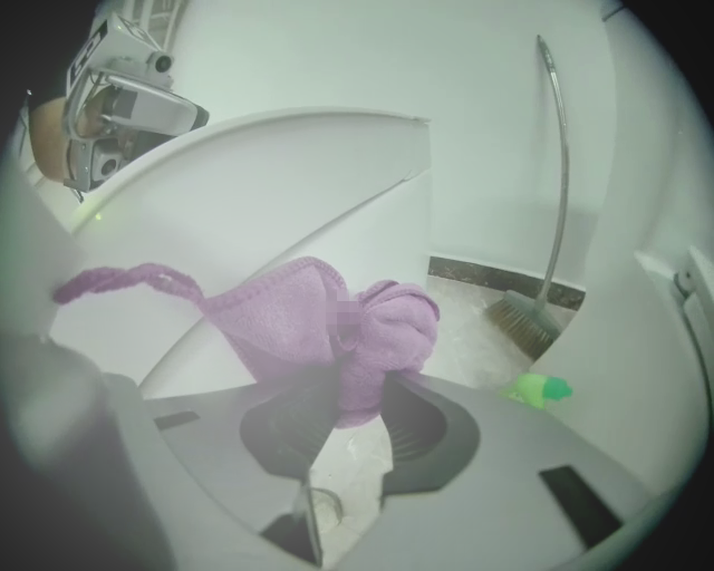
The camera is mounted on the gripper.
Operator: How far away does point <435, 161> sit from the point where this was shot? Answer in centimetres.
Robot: 40.8
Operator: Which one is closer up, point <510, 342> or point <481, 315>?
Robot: point <510, 342>
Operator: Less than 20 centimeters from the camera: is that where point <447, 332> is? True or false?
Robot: False.
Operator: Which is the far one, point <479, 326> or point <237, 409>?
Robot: point <479, 326>
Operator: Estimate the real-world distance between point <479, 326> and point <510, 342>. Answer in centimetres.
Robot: 10.9
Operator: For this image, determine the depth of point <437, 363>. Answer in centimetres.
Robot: 41.3
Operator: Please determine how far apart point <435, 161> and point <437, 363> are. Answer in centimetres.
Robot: 58.2
